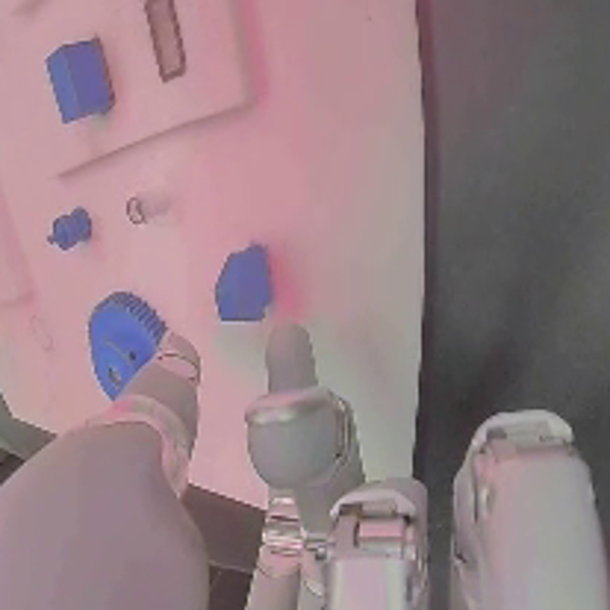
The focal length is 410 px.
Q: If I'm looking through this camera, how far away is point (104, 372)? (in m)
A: 0.191
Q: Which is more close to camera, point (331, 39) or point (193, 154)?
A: point (331, 39)
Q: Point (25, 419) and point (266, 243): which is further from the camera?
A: point (25, 419)
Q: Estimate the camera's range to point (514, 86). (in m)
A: 0.101
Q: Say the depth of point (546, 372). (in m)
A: 0.121
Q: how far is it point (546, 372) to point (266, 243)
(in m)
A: 0.101
